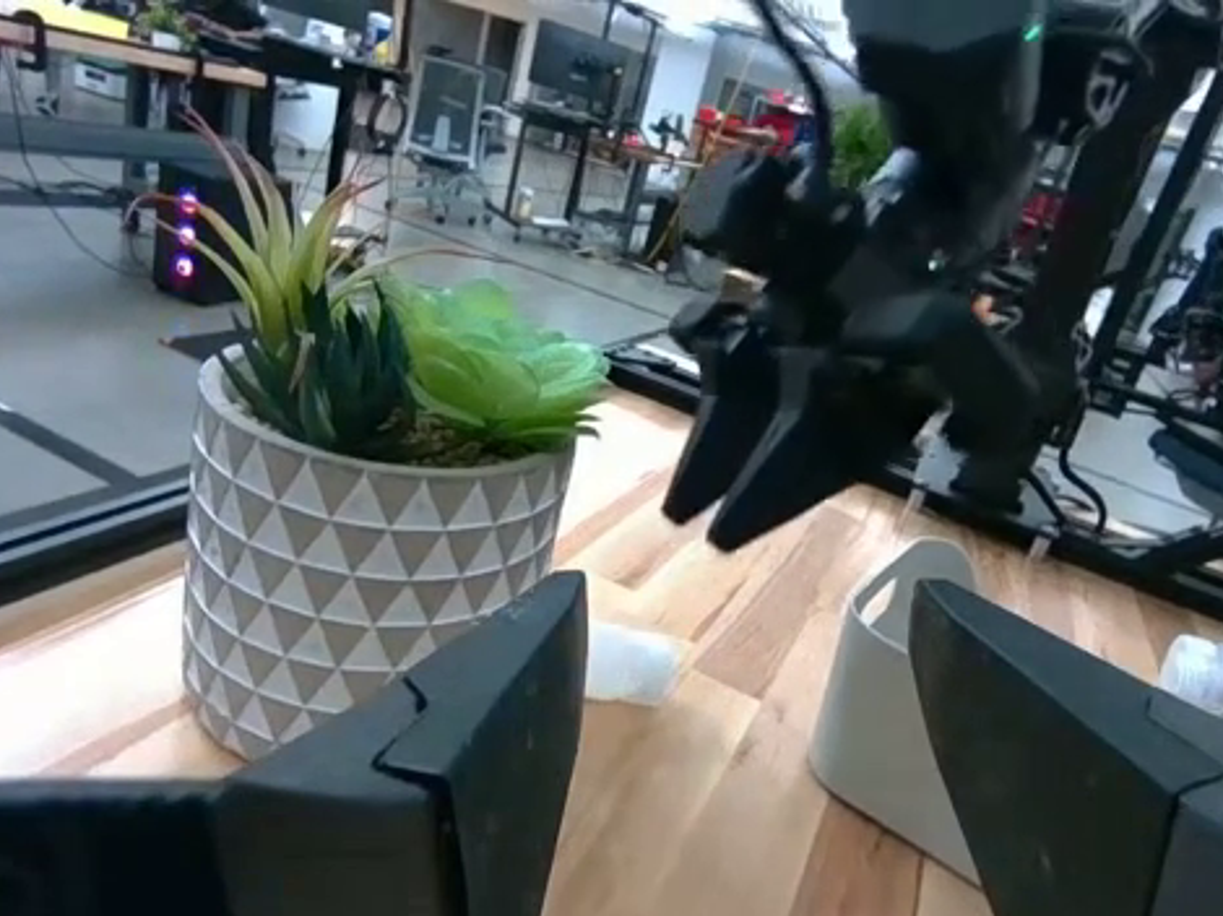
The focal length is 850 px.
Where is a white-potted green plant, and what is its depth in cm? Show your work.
Position in the image: (394, 420)
Endpoints: (197, 437), (574, 446)
Size in pixels = sqrt((574 - 197)**2 + (446 - 437)**2) = 377 px
True size ~ 11.9 cm
Depth = focal length * true size / size in pixels = 850 * 11.9 / 377 = 26.8 cm
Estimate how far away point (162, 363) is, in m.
2.682
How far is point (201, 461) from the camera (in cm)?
26.6
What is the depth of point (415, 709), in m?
0.069
